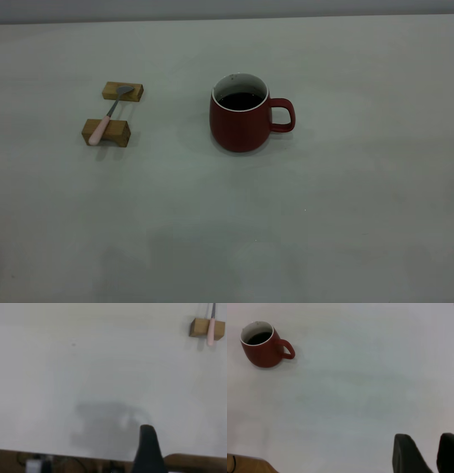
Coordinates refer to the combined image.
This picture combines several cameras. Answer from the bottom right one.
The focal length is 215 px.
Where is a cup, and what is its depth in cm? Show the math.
Position in the image: (262, 352)
Edges: (245, 354), (279, 337)
Span in the image = √((279 − 245)² + (354 − 337)²) = 38 px
True span ≈ 9.4 cm
Depth = focal length × true span ÷ span in the image = 215 × 9.4 ÷ 38 = 53.2 cm
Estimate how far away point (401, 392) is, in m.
0.543
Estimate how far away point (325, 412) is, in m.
0.513
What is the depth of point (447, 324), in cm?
65.9
